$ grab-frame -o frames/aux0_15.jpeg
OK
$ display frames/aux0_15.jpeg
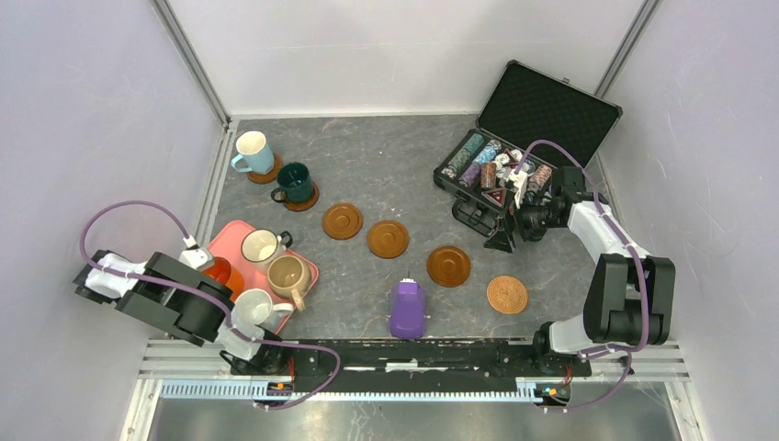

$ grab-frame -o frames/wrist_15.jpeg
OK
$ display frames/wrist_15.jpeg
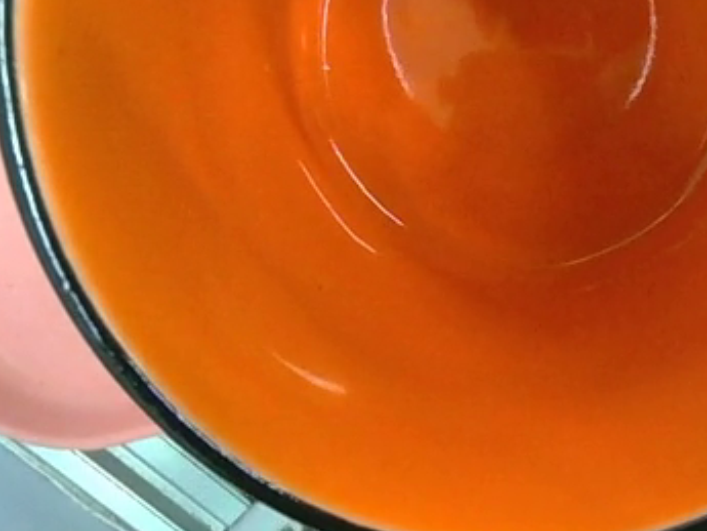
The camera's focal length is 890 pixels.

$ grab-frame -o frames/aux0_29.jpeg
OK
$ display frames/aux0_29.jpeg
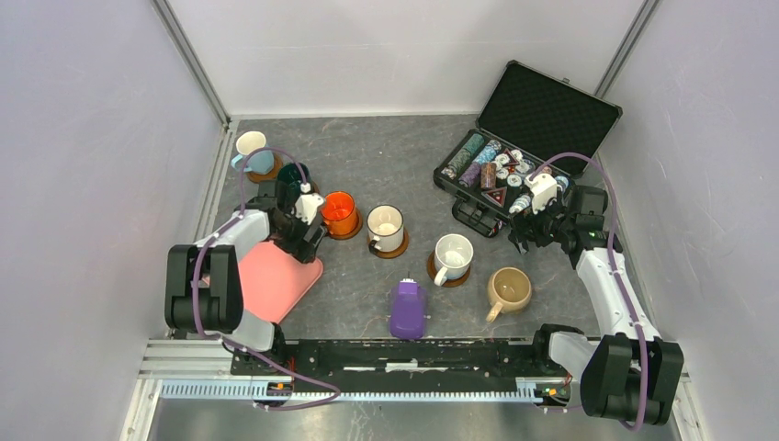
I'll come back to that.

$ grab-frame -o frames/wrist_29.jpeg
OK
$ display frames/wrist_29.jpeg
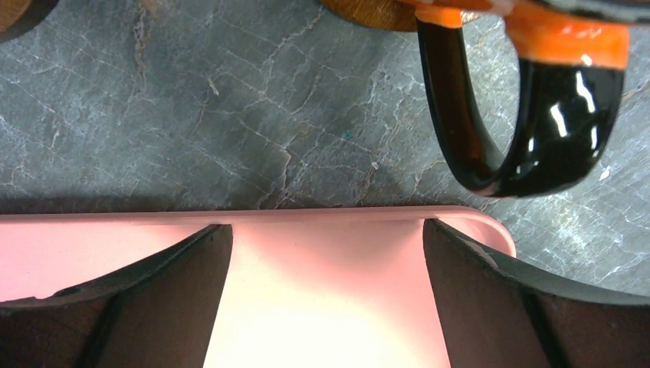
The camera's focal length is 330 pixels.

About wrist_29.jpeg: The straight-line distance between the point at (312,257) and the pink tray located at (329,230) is eighteen millimetres.
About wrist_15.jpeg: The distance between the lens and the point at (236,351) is one hundred three millimetres.
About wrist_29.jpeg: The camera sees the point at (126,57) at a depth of one hundred twenty millimetres.
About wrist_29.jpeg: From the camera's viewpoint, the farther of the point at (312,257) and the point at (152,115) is the point at (312,257).
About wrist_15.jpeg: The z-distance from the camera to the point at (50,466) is two hundred sixty-four millimetres.
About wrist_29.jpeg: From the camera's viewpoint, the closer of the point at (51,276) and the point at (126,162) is the point at (126,162).
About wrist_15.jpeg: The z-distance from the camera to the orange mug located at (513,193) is one hundred sixty millimetres.
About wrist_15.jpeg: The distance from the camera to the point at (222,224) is one hundred seventeen millimetres.
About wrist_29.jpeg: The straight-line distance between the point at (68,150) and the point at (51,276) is sixty-nine millimetres.
